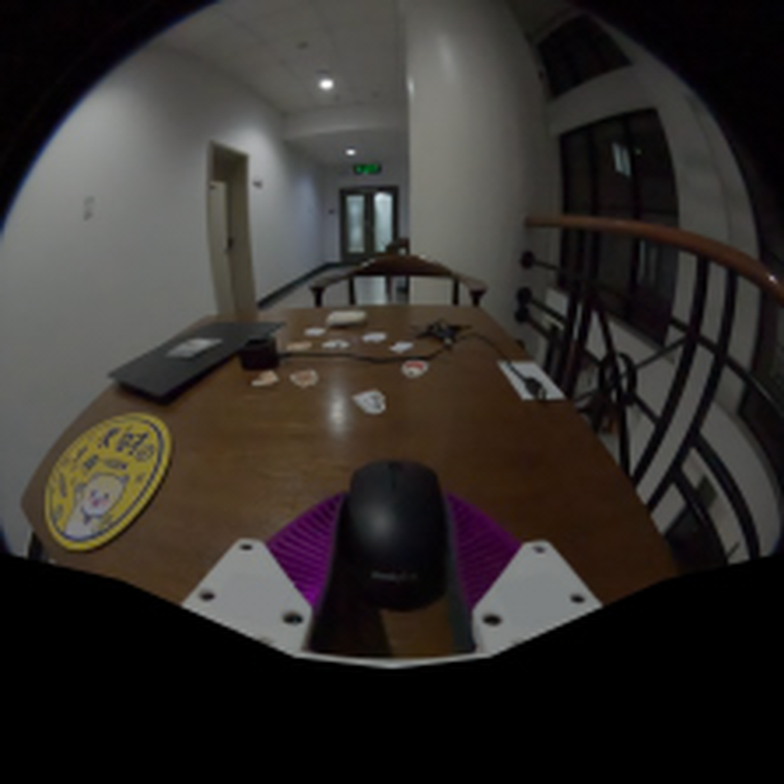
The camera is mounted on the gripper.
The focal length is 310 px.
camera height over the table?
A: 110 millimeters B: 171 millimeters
B
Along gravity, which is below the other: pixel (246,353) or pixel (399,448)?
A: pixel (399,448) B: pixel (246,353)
A
